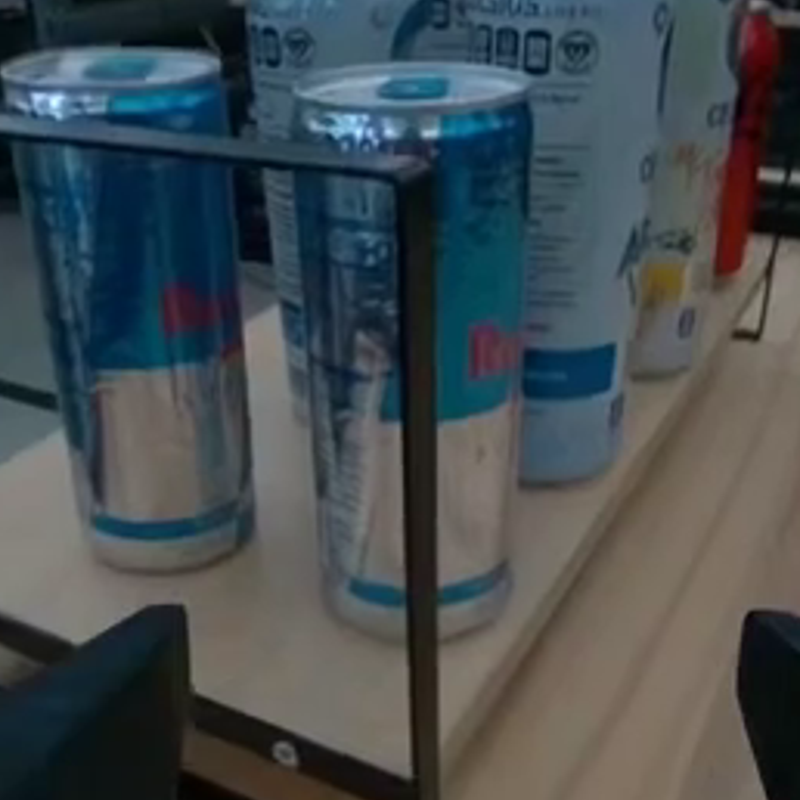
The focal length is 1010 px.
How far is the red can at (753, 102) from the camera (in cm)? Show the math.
True size ≈ 11.6 cm
Edges: (729, 275), (767, 5)
Size in the image = √((767 − 729)² + (275 − 5)²) = 273 px
Depth = focal length × true size / size in the image = 1010 × 11.6 / 273 = 42.9 cm
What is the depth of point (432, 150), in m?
0.200
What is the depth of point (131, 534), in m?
0.278
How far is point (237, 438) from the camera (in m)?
0.280
